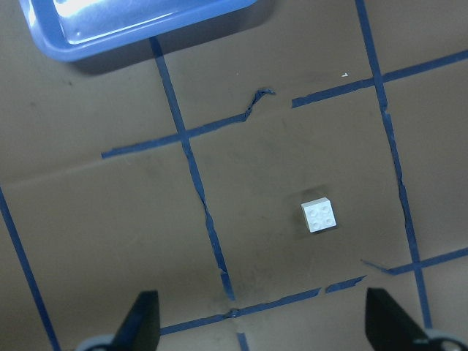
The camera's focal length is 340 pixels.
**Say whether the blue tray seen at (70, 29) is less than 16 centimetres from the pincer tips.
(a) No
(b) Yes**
a

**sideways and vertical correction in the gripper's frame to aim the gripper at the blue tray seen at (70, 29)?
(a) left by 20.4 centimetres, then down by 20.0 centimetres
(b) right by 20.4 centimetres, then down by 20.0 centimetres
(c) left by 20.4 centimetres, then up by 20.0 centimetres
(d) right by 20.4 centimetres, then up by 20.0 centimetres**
c

